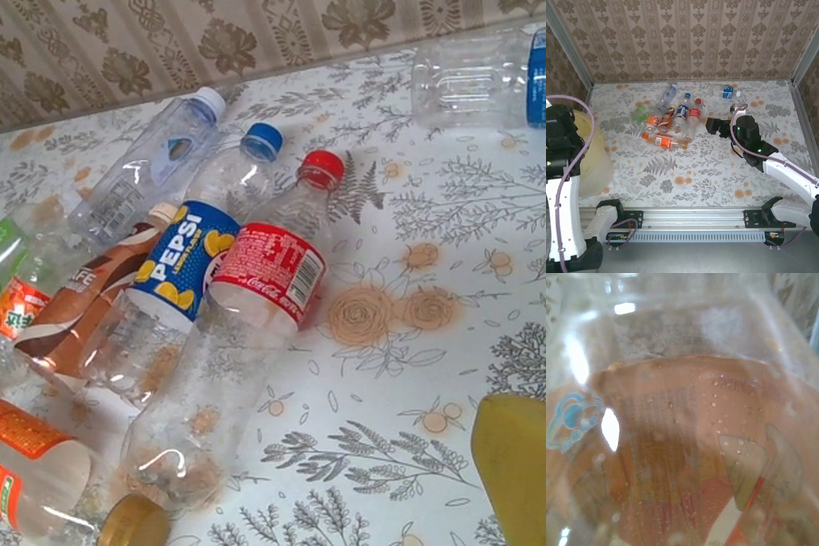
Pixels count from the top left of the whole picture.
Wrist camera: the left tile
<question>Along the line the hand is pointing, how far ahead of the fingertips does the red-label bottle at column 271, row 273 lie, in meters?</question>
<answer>approx. 0.198m</answer>
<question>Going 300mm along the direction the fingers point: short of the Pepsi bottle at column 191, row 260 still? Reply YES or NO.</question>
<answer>NO</answer>
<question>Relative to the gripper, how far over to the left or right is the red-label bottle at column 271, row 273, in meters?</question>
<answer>0.038m to the right</answer>
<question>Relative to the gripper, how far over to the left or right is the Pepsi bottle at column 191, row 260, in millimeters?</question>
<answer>10mm to the left</answer>
